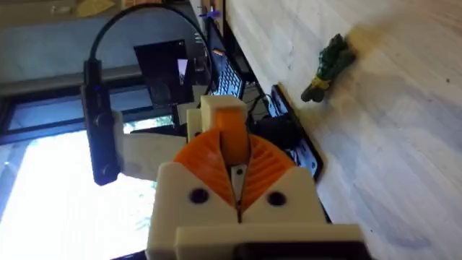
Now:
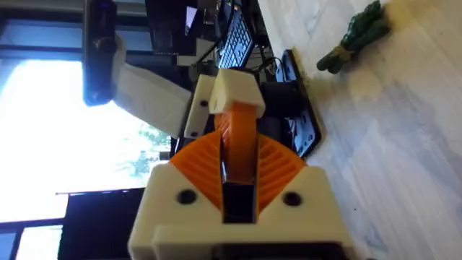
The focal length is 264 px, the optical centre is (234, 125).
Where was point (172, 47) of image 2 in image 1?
[170, 98]
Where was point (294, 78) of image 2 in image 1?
[285, 111]
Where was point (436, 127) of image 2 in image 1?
[419, 138]
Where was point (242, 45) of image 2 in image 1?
[234, 86]
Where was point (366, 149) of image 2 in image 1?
[365, 169]
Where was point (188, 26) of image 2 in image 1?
[182, 75]
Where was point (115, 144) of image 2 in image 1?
[131, 203]
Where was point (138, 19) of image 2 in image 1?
[134, 79]
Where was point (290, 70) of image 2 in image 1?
[280, 103]
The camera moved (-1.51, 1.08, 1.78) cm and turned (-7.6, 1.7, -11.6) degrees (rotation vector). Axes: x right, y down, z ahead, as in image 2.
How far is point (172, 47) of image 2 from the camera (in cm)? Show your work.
Same point in image 1: (170, 98)
Lens distortion: small
Corrected for the turn = (170, 98) rotated by (7.6, -1.7, 11.6) degrees = (170, 48)
Shift in x = 170 - 172 = -2 px, too small to triangulate
Depth: about 213.5 cm
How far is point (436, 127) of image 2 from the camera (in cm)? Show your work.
Same point in image 1: (419, 138)
Lens distortion: small
Corrected for the turn = (419, 138) rotated by (7.6, -1.7, 11.6) degrees = (404, 139)
Shift in x = 404 - 436 = -32 px
Pixels from centre = 404 - 234 = 170 px
Depth = (focal length * move right - pixels from centre * move ahead) / shift = (264 * (-1.51) - 170 * 1.78) / (-32) = (-398.64 - 302.6) / (-32) = -701.24 / (-32) = 21.9 cm
